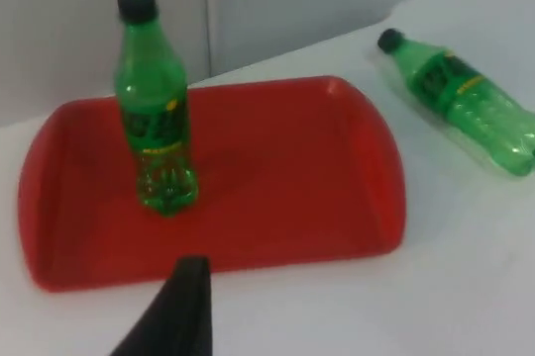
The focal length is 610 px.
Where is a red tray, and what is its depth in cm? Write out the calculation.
Pixel: (298, 163)
Edges: (19, 201), (399, 158)
Span in pixels = sqrt((399 - 19)^2 + (201 - 158)^2) = 382 px
True span: about 38.2 cm
Depth = focal length * true span / span in pixels = 610 * 38.2 / 382 = 61.0 cm
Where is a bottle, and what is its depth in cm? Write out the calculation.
Pixel: (446, 84)
Edges: (445, 120), (479, 73)
Span in pixels = sqrt((479 - 445)^2 + (120 - 73)^2) = 58 px
True span: about 6.1 cm
Depth = focal length * true span / span in pixels = 610 * 6.1 / 58 = 64.2 cm
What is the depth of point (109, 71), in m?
0.733
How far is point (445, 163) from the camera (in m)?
0.655
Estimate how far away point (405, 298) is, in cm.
54.4
